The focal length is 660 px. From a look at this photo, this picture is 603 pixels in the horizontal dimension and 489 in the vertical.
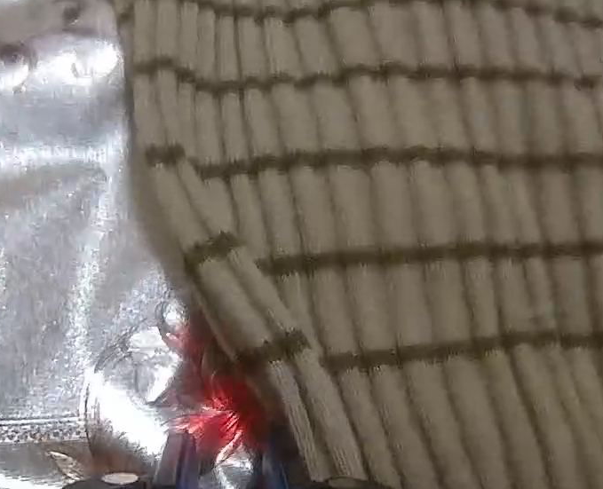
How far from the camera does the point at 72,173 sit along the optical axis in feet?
0.609

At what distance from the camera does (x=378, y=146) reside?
191 millimetres

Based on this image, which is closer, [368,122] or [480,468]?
[480,468]

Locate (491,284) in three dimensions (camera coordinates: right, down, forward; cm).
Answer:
(5.6, 1.1, 18.9)

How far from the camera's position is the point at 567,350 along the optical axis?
18.6cm

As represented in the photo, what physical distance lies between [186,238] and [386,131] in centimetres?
6.8

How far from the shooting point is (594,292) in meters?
0.192

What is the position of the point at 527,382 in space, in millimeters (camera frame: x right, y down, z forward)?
(66, 38, 180)

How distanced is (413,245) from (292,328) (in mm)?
43

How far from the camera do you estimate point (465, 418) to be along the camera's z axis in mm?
175

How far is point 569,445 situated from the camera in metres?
0.174

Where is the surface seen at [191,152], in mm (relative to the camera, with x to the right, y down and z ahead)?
(-30, -26, 181)

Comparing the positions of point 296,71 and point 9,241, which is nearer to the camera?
point 9,241

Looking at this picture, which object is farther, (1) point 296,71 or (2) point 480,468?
(1) point 296,71

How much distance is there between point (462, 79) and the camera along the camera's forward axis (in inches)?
8.07

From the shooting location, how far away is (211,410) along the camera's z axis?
167 millimetres

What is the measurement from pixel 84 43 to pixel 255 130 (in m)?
0.064

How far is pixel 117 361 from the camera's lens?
168 millimetres

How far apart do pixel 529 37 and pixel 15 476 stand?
207 mm

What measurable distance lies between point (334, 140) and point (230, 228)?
0.041 m

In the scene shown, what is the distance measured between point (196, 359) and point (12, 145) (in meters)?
0.083
